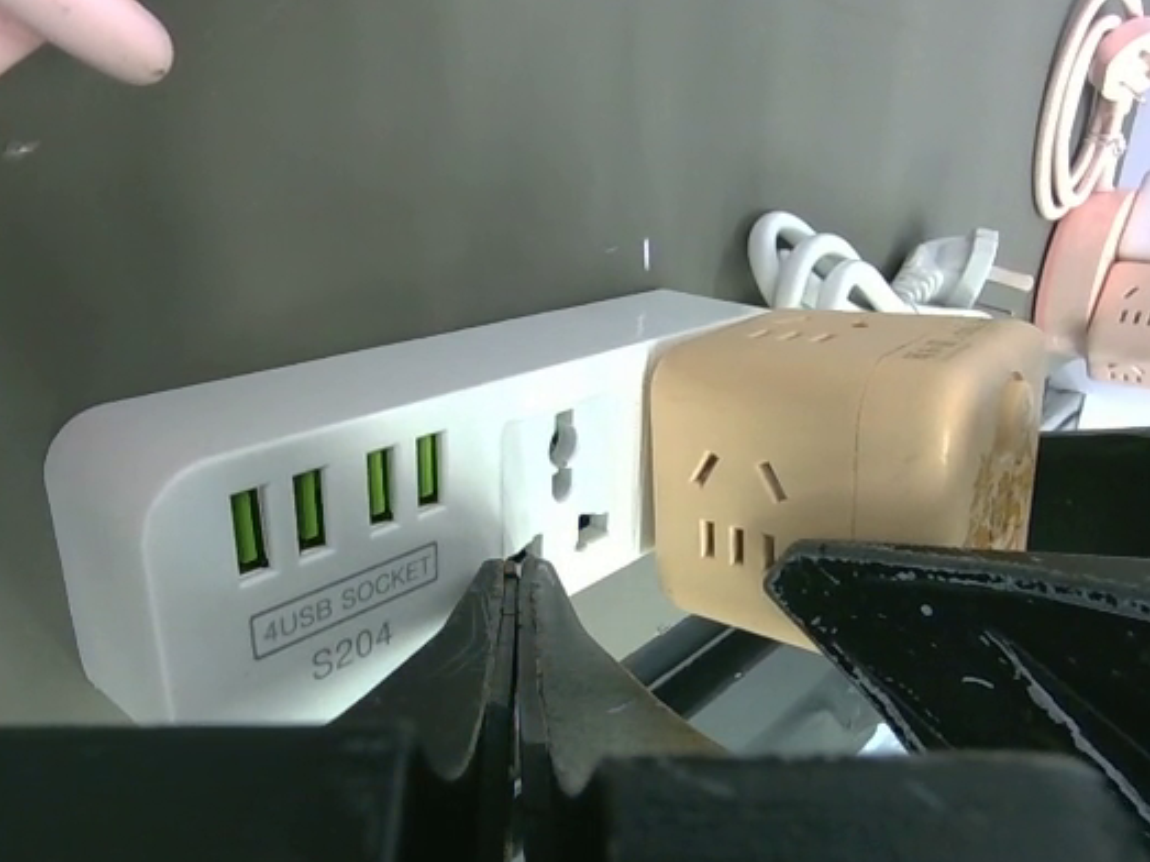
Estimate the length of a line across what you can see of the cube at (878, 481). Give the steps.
Physical span ~ 7.1 cm
Edges: (651, 476), (1032, 486)
Apparent span = sqrt((1032 - 651)**2 + (486 - 476)**2) = 381 px
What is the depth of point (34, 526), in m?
0.122
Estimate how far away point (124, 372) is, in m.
0.126
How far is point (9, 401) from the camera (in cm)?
11.6
